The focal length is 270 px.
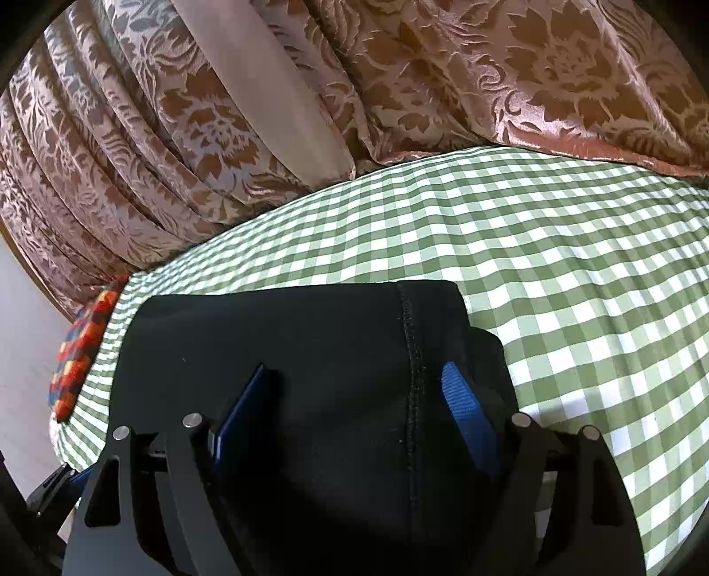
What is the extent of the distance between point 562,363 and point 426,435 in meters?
0.096

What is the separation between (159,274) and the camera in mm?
499

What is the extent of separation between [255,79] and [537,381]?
399 millimetres

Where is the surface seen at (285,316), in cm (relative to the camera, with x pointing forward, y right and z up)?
(14.8, -3.8, -1.1)

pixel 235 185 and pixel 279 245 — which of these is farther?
pixel 235 185

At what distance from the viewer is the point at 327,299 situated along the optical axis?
151 millimetres

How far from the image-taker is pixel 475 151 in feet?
0.983

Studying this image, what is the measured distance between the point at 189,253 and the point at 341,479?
530 mm

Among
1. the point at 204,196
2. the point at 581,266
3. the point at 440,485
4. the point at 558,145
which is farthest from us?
the point at 204,196

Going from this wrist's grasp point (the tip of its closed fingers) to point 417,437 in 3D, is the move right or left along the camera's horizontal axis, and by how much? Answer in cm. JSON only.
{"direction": "right", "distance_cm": 2.3}

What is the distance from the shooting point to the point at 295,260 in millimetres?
281

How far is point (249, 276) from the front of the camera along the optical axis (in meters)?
0.300

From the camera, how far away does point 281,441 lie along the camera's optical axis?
0.319 ft

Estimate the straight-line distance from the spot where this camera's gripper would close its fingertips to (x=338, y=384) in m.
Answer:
0.018

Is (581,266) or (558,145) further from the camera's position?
(558,145)

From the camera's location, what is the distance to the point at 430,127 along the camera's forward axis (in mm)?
319

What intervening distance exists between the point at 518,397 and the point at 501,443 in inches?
2.63

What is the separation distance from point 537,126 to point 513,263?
0.238 metres

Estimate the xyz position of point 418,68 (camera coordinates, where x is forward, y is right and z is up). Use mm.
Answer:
(239, 80, 279)

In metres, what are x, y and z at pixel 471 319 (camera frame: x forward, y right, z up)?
(0.163, 0.076, -0.015)

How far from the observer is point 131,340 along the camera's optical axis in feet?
0.550

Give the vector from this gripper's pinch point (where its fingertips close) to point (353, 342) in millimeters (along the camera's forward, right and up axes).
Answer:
(-2, -1, 15)

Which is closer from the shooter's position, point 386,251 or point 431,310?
point 431,310

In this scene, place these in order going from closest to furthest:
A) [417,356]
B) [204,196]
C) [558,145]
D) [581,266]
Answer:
[417,356] → [581,266] → [558,145] → [204,196]

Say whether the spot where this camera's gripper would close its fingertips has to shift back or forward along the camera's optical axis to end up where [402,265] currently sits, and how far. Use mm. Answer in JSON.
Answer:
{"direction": "forward", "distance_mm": 90}

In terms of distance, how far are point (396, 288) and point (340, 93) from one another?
0.284 metres

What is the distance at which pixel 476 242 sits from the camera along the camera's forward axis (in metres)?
0.205
